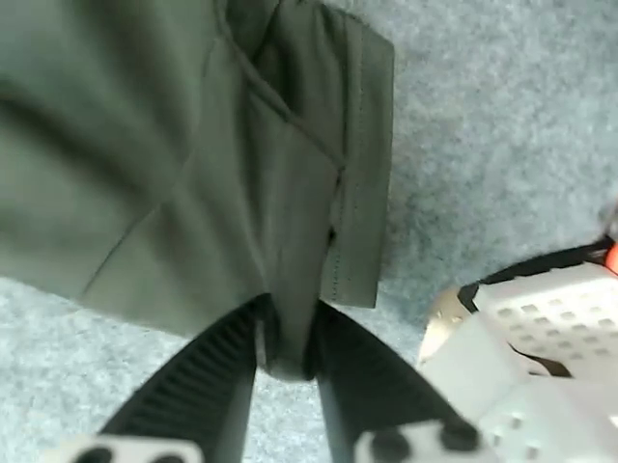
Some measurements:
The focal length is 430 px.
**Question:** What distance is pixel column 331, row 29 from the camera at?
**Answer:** 15.9 cm.

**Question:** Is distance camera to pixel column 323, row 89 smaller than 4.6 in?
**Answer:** No.

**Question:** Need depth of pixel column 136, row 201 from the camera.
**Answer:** 18.0 cm.

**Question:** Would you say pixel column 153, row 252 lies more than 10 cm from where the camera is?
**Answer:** Yes.

